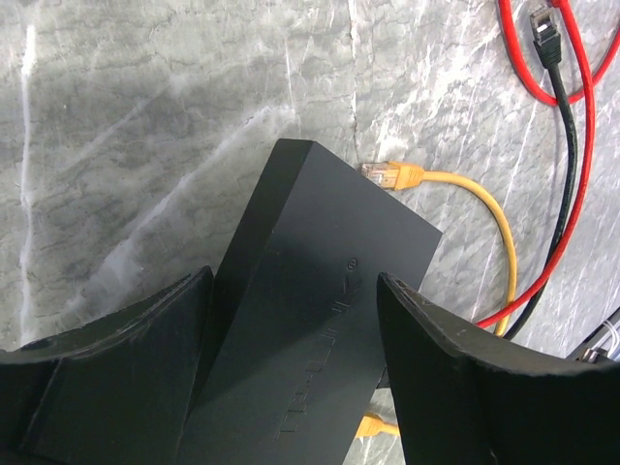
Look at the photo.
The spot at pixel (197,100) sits 14 centimeters from the camera.
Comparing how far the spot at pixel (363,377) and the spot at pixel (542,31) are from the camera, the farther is the spot at pixel (542,31).
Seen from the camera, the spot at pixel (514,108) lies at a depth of 26 centimeters.
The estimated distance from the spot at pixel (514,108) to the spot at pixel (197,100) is 23 centimeters.
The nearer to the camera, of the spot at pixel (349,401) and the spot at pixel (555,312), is the spot at pixel (349,401).
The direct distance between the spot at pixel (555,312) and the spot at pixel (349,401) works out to 33 centimeters.
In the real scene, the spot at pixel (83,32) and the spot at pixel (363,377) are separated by 18 centimeters, point to point.
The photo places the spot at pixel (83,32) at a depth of 11 centimeters.
